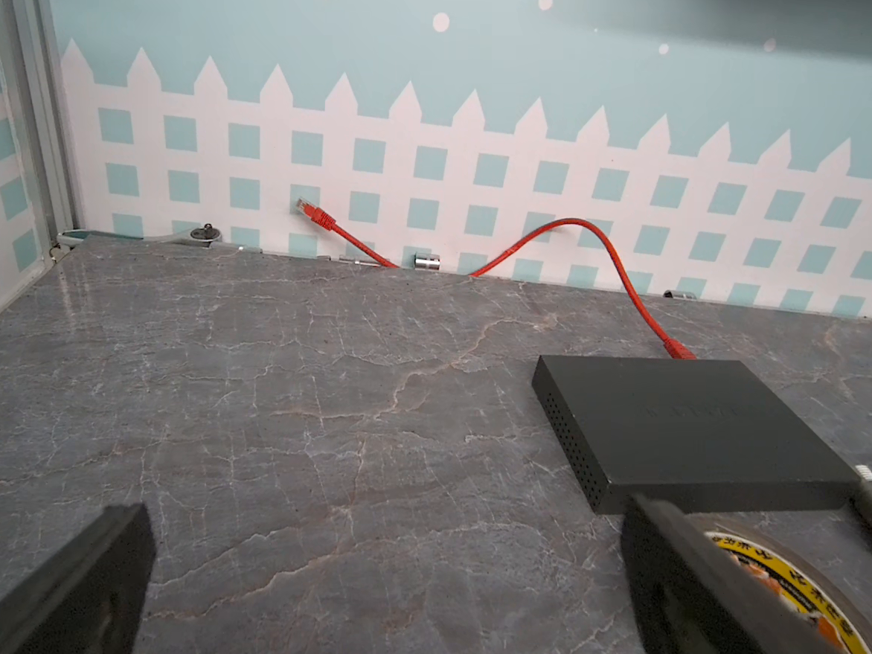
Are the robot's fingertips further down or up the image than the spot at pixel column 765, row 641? Up
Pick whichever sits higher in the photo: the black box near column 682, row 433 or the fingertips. The black box near column 682, row 433
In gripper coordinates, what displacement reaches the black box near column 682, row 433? Right by 7.2 inches, down by 5.4 inches, forward by 6.3 inches
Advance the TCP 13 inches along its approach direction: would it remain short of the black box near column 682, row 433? No
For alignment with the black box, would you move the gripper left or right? Right
